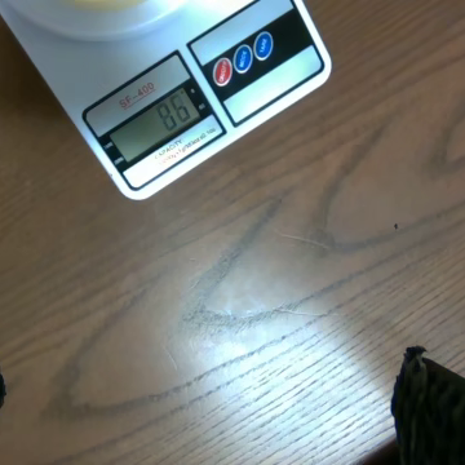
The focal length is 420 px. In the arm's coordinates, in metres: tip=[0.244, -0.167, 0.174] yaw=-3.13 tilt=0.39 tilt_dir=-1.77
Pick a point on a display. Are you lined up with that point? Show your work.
Display: at (165, 118)
Where the gripper would land: (176, 263)
Gap right in the image ≈ -0.007 m
Gap up in the image ≈ 0.090 m
Image right, in the arm's axes = (cos(yaw), sin(yaw)) = (cos(-3.13), sin(-3.13)) = (-1.000, -0.012)
Image up, in the arm's axes = (-sin(yaw), cos(yaw)) = (0.012, -1.000)
Move = gap right × image right + gap up × image up = -0.007 × (-1.000, -0.012) + 0.090 × (0.012, -1.000) = (0.008, -0.090) m
Goal = tip + move = (0.244, -0.167) + (0.008, -0.090) = (0.252, -0.257) m
Length of the move = √(0.008² + (-0.090)²) = 0.090 m
Lined up (within 0.02 m)? 0.090 ≥ 0.02, so no
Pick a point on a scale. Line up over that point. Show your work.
Scale: at (171, 72)
Where the gripper would land: (176, 263)
Gap right in the image ≈ -0.005 m
Gap up in the image ≈ 0.115 m
Image right, in the arm's axes = (cos(yaw), sin(yaw)) = (cos(-3.13), sin(-3.13)) = (-1.000, -0.012)
Image up, in the arm's axes = (-sin(yaw), cos(yaw)) = (0.012, -1.000)
Move = gap right × image right + gap up × image up = -0.005 × (-1.000, -0.012) + 0.115 × (0.012, -1.000) = (0.006, -0.115) m
Goal = tip + move = (0.244, -0.167) + (0.006, -0.115) = (0.250, -0.282) m
Length of the move = √(0.006² + (-0.115)²) = 0.115 m
Already lined up (within 0.02 m)? 0.115 ≥ 0.02, so no
